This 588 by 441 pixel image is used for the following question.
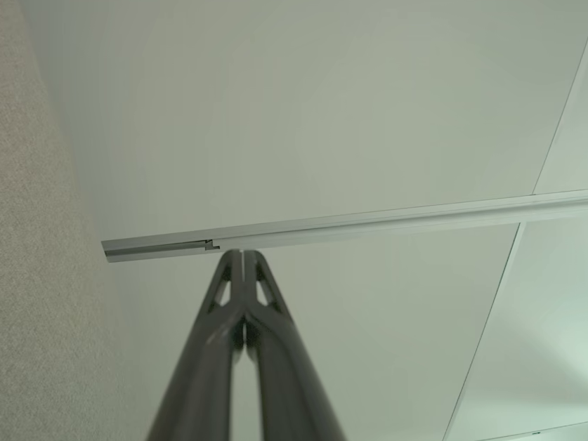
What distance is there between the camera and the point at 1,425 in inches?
7.33

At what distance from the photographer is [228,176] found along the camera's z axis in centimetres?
57.9

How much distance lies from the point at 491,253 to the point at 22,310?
78.7 cm

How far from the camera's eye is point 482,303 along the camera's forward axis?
819mm

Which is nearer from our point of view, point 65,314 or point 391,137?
point 65,314

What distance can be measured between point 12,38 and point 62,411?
306 millimetres

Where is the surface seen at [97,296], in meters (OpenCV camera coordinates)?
(-0.214, 0.084, 0.351)

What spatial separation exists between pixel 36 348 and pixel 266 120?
16.62 inches

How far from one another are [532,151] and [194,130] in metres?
0.568

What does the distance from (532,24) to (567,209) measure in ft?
1.200

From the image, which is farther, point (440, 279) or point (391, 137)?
point (440, 279)

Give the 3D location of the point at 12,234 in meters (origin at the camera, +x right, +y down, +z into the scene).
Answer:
(-0.196, 0.011, 0.214)

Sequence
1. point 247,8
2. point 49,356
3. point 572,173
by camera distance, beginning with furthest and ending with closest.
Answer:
1. point 572,173
2. point 247,8
3. point 49,356

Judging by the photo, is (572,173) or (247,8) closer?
(247,8)

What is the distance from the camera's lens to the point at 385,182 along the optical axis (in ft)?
2.027

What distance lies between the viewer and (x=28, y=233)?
23.4cm

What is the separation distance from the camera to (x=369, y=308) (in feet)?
2.534

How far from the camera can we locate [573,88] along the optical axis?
574 mm

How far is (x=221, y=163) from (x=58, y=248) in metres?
0.323

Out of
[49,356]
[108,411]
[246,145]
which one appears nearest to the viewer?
[49,356]

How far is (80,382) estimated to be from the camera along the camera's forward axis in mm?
291

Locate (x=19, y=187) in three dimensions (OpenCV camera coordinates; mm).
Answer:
(-204, -25, 229)

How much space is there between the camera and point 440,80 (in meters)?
0.539
